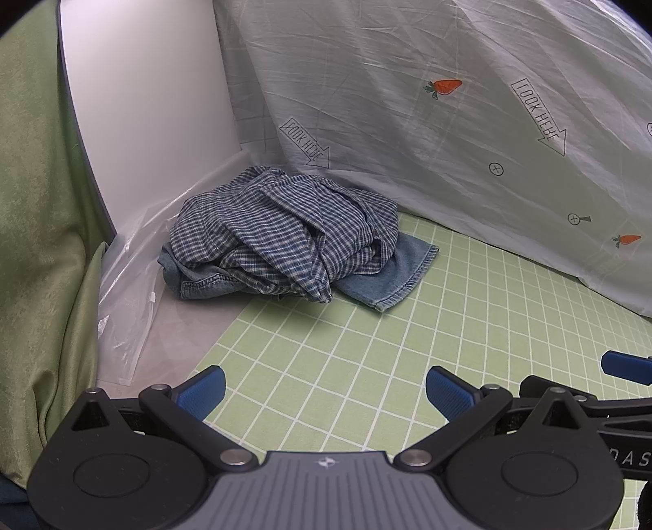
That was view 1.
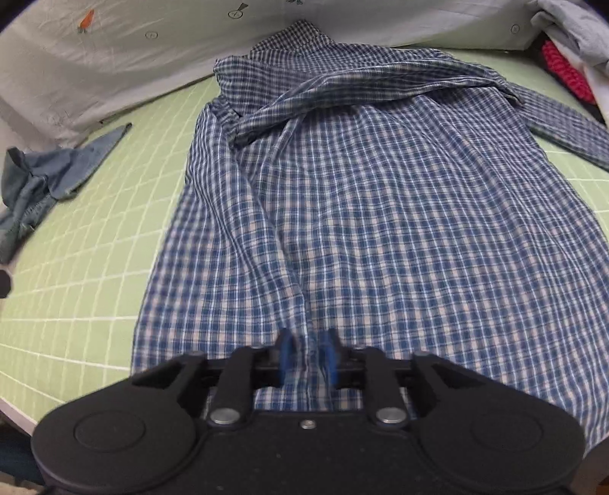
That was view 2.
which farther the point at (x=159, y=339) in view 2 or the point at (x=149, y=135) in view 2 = point at (x=149, y=135) in view 2
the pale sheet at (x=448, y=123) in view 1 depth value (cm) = 46
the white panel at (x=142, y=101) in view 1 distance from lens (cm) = 39
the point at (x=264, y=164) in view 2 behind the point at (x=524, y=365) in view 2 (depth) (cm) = 12
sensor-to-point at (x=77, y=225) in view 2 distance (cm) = 34
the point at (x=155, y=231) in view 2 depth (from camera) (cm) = 29
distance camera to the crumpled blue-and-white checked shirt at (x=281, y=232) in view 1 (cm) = 39
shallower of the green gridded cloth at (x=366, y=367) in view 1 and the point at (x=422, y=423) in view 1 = point at (x=422, y=423) in view 1
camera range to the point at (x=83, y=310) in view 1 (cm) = 31
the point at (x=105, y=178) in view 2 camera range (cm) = 38
